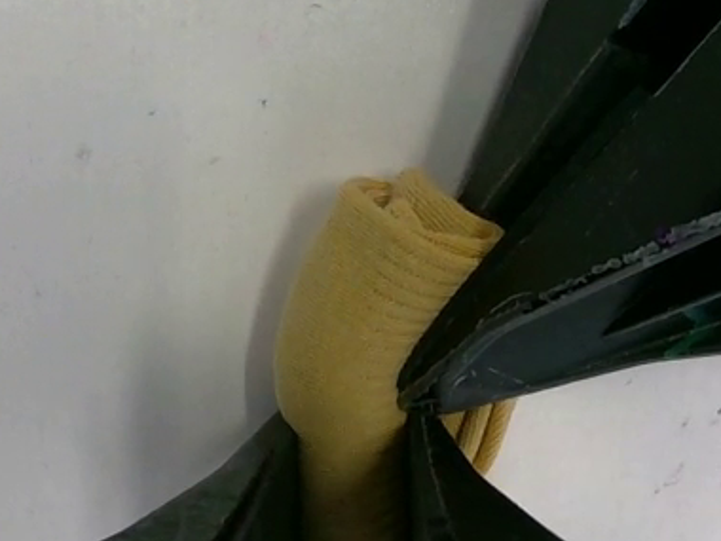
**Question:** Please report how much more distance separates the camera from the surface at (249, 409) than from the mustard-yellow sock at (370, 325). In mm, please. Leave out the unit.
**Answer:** 28

